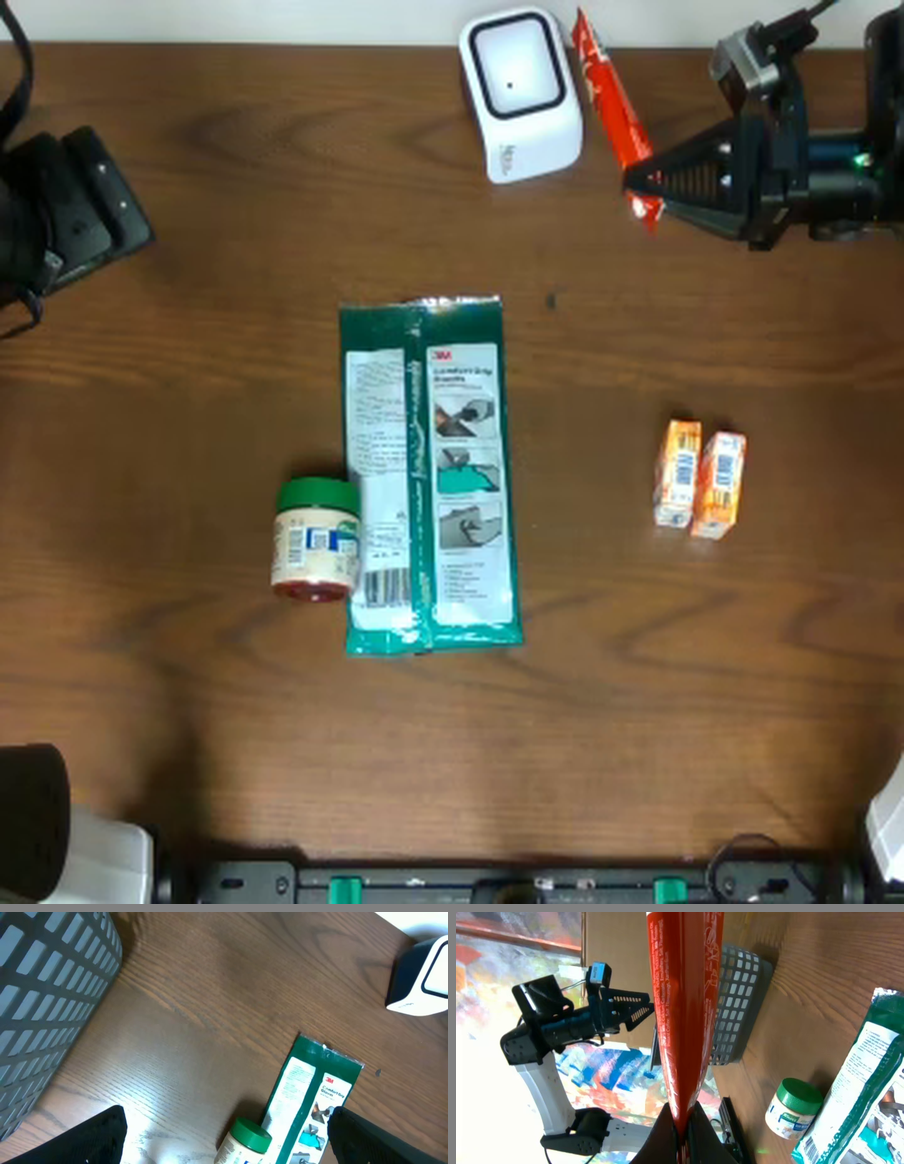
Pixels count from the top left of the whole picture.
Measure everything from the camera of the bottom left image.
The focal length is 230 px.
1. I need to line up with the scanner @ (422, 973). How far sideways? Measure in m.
0.322 meters to the right.
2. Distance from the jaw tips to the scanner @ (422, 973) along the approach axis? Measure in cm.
Approximately 30.7 centimeters.
